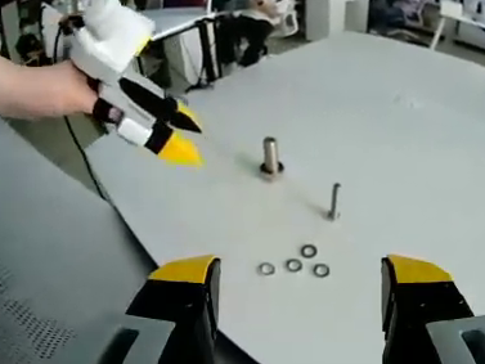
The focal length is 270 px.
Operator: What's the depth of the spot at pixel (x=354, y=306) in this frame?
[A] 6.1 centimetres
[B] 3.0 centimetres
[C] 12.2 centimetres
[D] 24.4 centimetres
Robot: D
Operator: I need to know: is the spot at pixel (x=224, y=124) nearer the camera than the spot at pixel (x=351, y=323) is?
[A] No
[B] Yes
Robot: A
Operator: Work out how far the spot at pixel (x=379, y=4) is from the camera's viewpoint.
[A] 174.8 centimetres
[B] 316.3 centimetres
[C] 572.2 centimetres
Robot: B
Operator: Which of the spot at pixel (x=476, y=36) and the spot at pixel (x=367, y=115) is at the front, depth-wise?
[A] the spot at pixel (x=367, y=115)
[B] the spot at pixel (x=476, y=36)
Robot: A
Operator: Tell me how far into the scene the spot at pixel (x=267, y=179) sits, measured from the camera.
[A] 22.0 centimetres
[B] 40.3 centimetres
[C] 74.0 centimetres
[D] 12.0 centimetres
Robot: B
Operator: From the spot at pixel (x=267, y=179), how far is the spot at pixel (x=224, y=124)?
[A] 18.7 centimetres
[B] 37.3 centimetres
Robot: A
